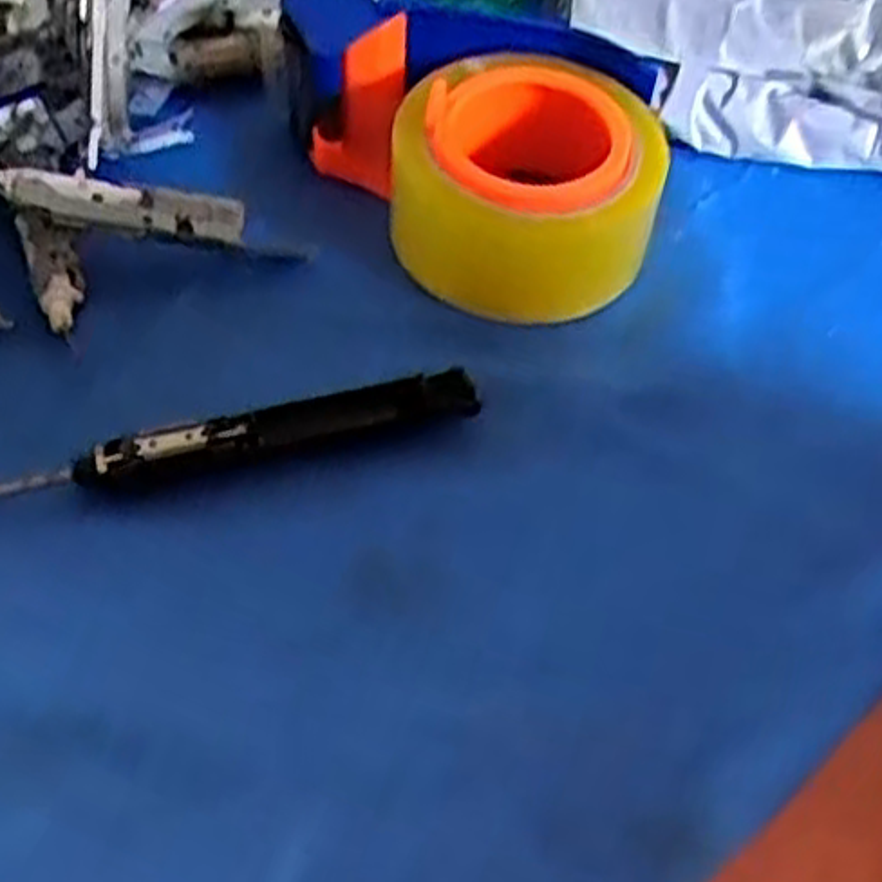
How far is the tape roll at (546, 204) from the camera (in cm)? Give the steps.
Edges: (389, 173), (669, 173)
Real size ≈ 10.9 cm
Size in the image = 669 − 389 = 280 px
Focal length ≈ 1170 px
Distance from the camera = focal length × real size / size in the image = 1170 × 10.9 / 280 = 45.5 cm
